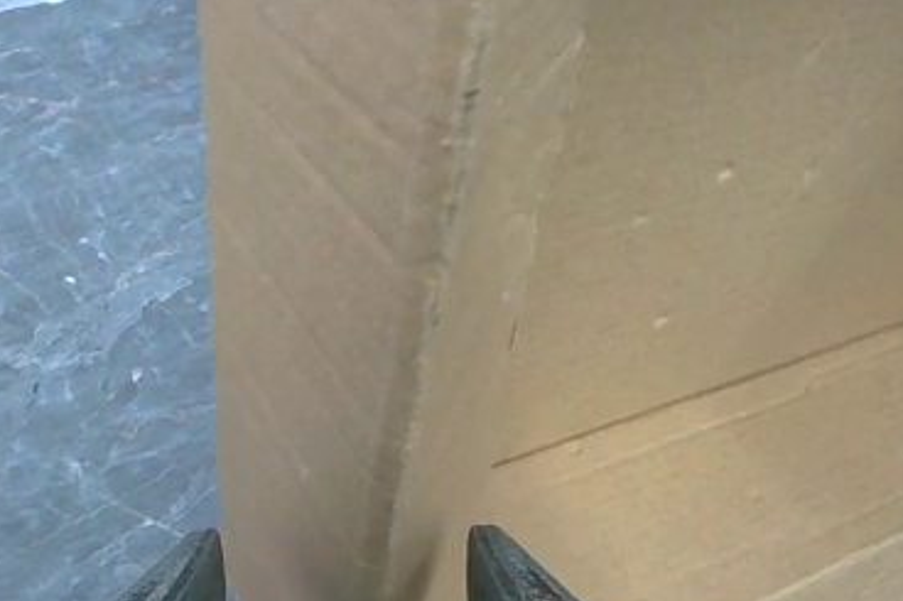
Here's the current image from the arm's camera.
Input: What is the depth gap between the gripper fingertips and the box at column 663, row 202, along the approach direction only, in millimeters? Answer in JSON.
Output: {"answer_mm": 86}
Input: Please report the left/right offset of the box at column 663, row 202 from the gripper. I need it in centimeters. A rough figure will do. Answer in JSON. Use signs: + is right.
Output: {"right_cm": 7}
